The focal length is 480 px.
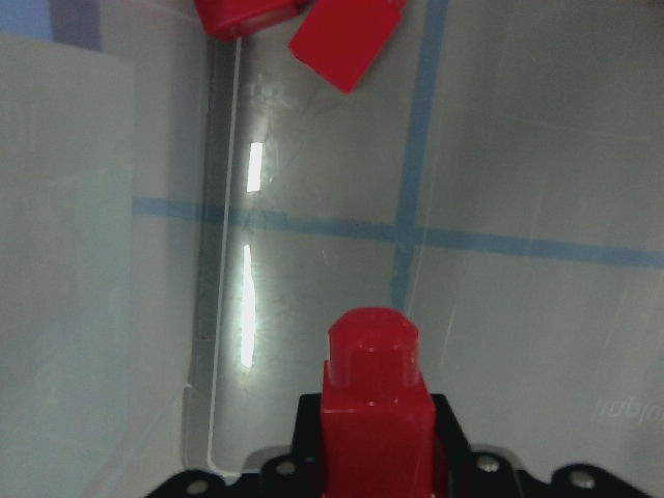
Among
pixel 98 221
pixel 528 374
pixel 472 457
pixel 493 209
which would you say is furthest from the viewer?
pixel 528 374

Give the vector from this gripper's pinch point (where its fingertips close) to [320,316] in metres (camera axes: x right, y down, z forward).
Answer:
(-0.021, -0.021, 0.106)

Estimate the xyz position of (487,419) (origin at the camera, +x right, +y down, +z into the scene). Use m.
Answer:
(0.090, 0.099, 0.283)

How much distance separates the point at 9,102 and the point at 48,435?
0.329 feet

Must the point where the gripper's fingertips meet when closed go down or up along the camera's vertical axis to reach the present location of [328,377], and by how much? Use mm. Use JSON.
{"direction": "up", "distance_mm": 21}

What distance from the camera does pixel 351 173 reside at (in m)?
0.24

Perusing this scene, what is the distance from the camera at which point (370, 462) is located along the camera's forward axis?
12.1 centimetres

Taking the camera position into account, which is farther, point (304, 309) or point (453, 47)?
point (304, 309)

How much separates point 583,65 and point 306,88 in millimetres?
133

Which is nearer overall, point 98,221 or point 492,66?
point 98,221

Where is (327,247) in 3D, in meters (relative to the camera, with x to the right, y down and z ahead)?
(-0.004, -0.002, 0.255)

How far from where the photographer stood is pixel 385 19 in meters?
0.20

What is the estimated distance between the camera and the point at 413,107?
235mm

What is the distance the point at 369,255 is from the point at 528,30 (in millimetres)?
132

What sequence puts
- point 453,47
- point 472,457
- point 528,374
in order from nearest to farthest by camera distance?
point 472,457
point 453,47
point 528,374

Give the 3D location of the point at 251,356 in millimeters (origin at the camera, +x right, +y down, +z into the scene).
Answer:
(-47, 60, 272)

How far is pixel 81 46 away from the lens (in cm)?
14.0

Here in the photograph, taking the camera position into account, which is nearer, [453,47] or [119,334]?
[119,334]

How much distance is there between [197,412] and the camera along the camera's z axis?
282 mm

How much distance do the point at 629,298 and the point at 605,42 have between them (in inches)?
5.26

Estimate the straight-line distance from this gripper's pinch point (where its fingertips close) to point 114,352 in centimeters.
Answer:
10.2

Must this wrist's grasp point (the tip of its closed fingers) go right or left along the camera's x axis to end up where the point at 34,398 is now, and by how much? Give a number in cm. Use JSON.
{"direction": "left", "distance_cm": 10.0}

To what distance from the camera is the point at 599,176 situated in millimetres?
244

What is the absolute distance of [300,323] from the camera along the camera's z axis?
0.875 feet

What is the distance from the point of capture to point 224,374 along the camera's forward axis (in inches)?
10.84

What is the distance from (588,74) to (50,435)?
0.27 meters
